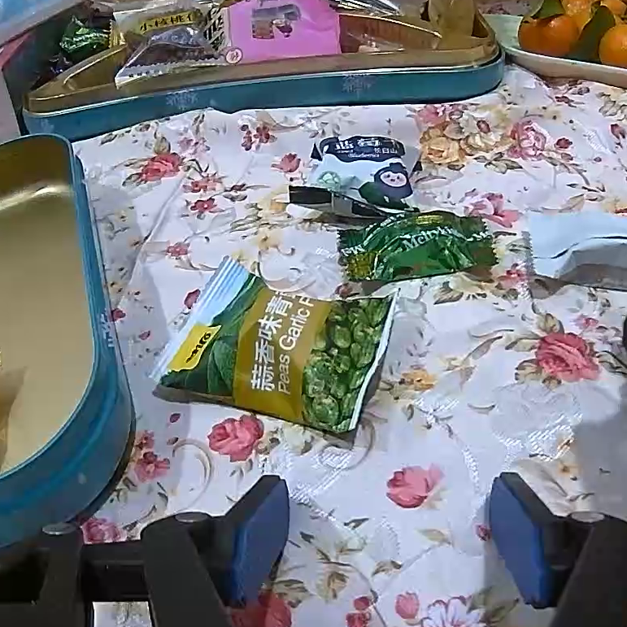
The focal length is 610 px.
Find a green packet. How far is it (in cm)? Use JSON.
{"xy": [290, 356], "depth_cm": 17.4}
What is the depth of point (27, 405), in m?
0.183
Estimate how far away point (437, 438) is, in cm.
17.6
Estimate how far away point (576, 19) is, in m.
0.344
